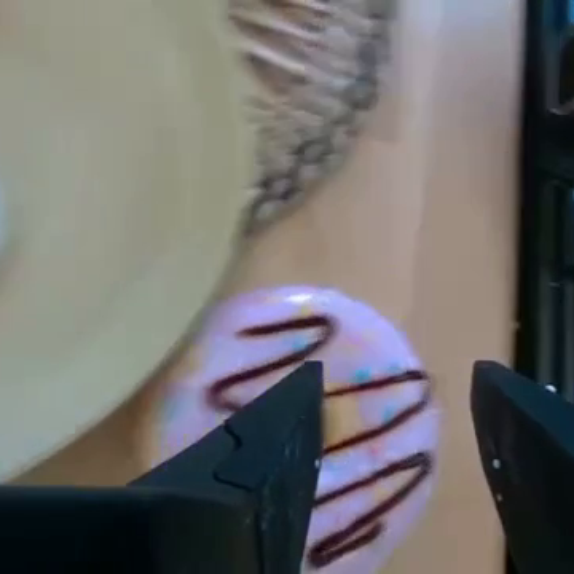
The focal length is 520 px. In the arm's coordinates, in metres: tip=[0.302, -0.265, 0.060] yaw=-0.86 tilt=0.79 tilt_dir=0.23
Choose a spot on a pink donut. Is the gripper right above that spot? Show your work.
Pink donut: at (278, 327)
Where the gripper would land: (315, 402)
Gap right in the picture: about -0.012 m
Gap up in the picture: about 0.020 m
Picture right, in the arm's axes = (cos(yaw), sin(yaw)) = (cos(-0.86), sin(-0.86)) = (0.652, -0.758)
Picture up, in the arm's axes = (-sin(yaw), cos(yaw)) = (0.758, 0.652)
Move = gap right * picture right + gap up * picture up = -0.012 * (0.652, -0.758) + 0.020 * (0.758, 0.652) = (0.007, 0.022) m
Goal = tip + move = (0.302, -0.265) + (0.007, 0.022) = (0.309, -0.243) m
Distance to move = sqrt(0.007^2 + 0.022^2) = 0.023 m
Lined up (within 0.02 m)? 0.023 >= 0.02, so no
